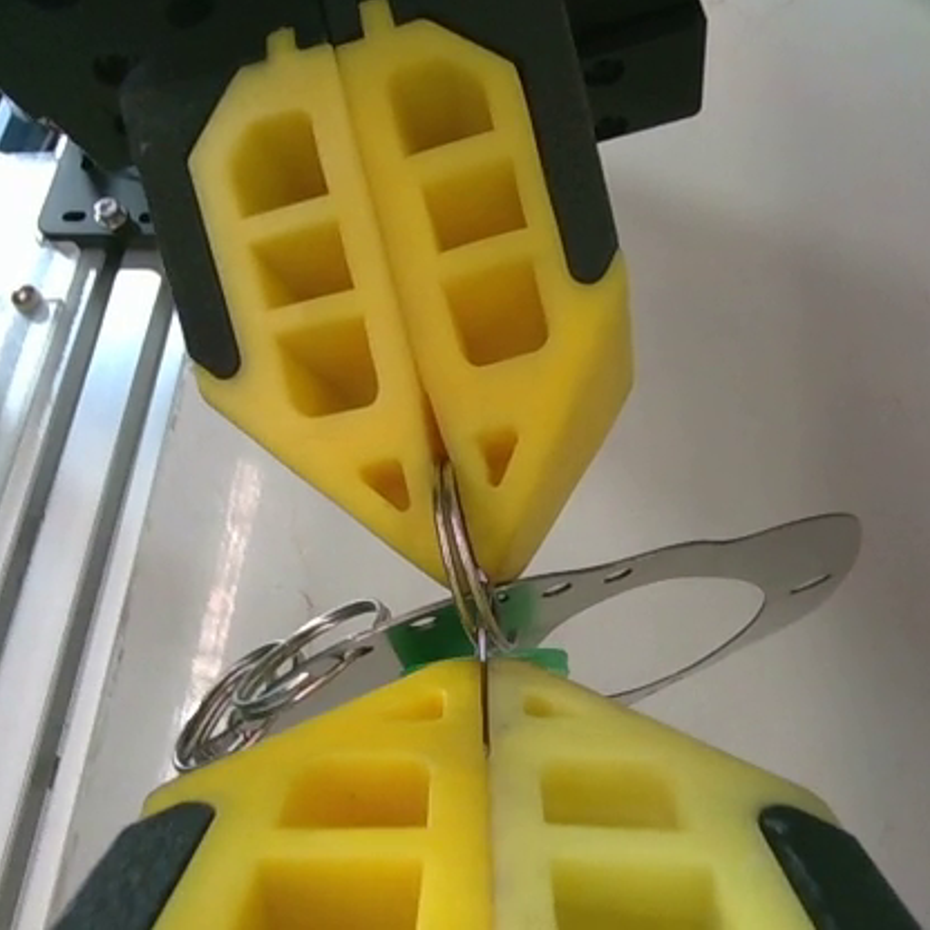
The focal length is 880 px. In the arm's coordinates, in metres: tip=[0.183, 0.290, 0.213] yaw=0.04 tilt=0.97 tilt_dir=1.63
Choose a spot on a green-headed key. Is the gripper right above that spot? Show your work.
Green-headed key: at (475, 642)
Spot straight below the gripper: (495, 816)
Error right in the picture ≈ -0.001 m
Error up in the picture ≈ 0.008 m
Picture right, in the arm's axes = (cos(yaw), sin(yaw)) = (cos(0.04), sin(0.04)) = (0.999, 0.040)
Picture up, in the arm's axes = (-sin(yaw), cos(yaw)) = (-0.040, 0.999)
Move = error right × picture right + error up × picture up = -0.001 × (0.999, 0.040) + 0.008 × (-0.040, 0.999) = (-0.001, 0.008) m
Goal = tip + move = (0.183, 0.290) + (-0.001, 0.008) = (0.182, 0.298) m
Distance to move = √((-0.001)² + 0.008²) = 0.008 m
Lined up (within 0.02 m)? 0.008 < 0.02, so yes
